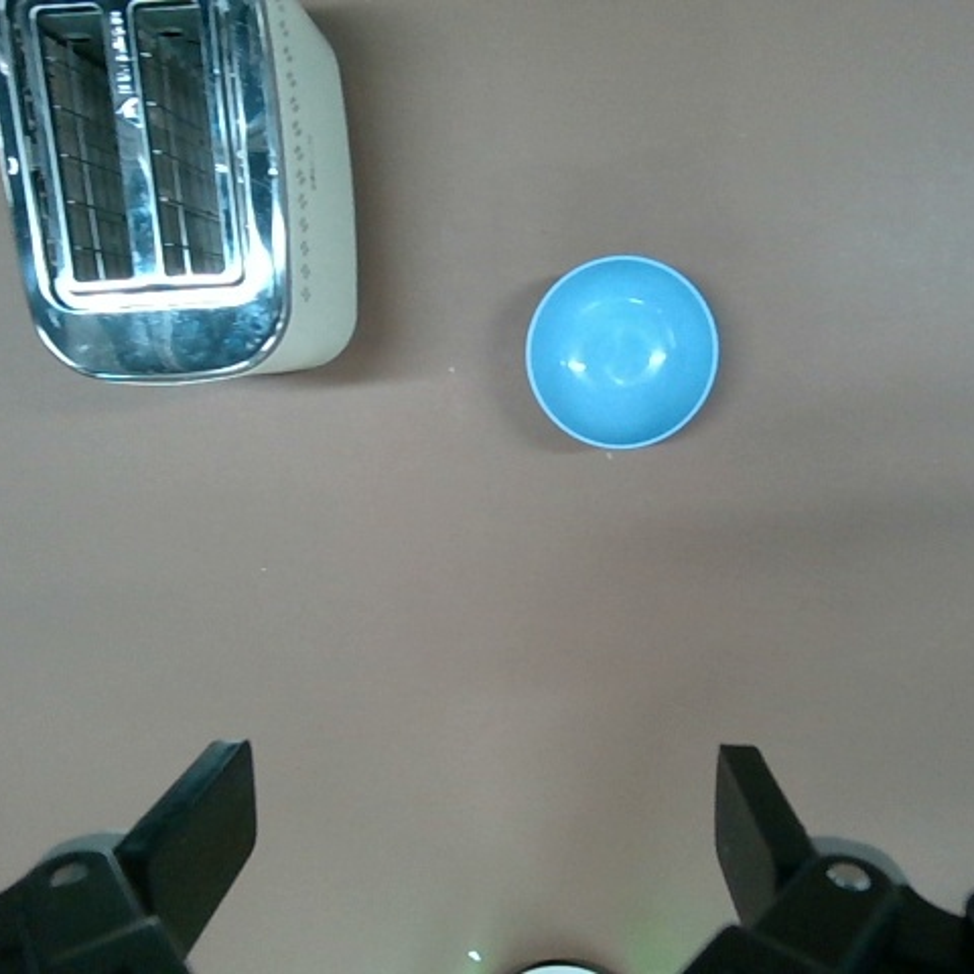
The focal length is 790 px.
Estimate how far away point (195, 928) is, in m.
0.125
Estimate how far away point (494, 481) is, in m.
0.635
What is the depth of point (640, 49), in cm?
57.0
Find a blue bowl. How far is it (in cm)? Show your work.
Pixel: (623, 333)
Edge pixels: (526, 352), (717, 352)
Size in the image = 717 - 526 = 191 px
True size ≈ 14.0 cm
Distance from the camera = focal length × true size / size in the image = 790 × 14.0 / 191 = 57.9 cm
